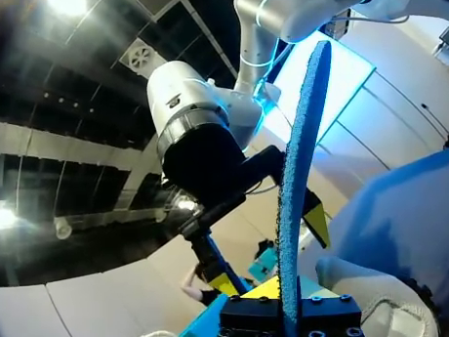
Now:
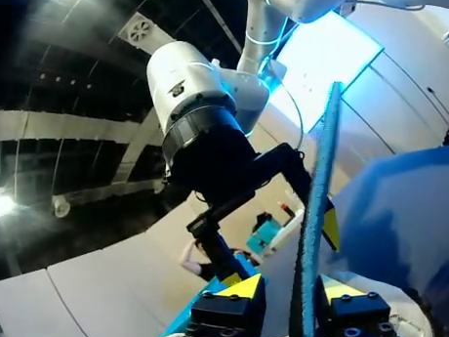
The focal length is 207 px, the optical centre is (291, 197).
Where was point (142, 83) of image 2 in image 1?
[143, 110]
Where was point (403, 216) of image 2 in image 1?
[401, 222]
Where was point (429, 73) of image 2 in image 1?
[422, 89]
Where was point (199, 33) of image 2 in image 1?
[198, 62]
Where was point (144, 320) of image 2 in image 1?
out of view
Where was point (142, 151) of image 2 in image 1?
[144, 179]
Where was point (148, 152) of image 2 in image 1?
[150, 181]
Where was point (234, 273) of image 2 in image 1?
[223, 274]
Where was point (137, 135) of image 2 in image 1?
[138, 163]
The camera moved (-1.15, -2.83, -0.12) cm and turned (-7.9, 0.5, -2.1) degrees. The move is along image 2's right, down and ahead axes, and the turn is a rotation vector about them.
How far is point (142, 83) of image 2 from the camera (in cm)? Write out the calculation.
Match in image 1: (143, 110)
Lens distortion: too large to triangulate
Depth by eye ≈ 334.4 cm
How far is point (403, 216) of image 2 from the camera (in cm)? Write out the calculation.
Match in image 1: (401, 222)
Lens distortion: too large to triangulate
Depth by eye ≈ 33.4 cm
